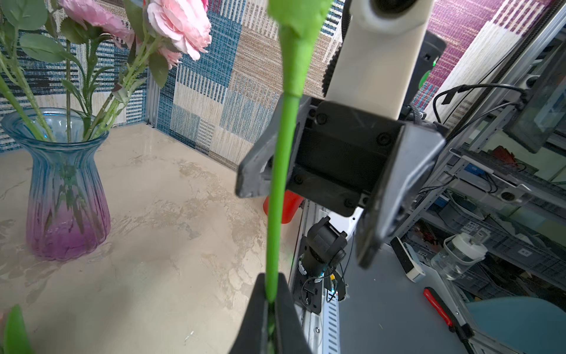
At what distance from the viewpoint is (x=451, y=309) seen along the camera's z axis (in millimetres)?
606

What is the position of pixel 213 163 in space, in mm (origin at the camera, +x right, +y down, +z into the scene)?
(-229, -28, 752)

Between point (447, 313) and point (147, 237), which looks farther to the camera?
point (447, 313)

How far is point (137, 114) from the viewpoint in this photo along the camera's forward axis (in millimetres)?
806

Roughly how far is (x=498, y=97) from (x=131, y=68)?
0.820 m

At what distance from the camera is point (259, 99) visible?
0.711 metres

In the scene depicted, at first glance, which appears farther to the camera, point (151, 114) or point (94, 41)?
point (151, 114)

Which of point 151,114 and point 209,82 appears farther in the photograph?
point 151,114

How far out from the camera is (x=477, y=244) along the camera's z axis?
700 mm

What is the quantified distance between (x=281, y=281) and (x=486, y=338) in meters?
0.841

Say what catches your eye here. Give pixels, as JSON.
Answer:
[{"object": "glass vase", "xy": [66, 196]}]

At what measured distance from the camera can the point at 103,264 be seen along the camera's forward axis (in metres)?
0.359

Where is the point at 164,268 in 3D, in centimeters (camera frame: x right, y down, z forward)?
(-21.7, 17.9, 39.3)

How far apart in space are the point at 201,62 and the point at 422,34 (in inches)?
29.99

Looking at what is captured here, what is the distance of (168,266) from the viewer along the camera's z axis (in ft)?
1.310

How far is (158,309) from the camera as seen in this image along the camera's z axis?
0.336 meters

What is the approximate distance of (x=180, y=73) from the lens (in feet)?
2.500

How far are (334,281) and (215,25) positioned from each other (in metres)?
0.829
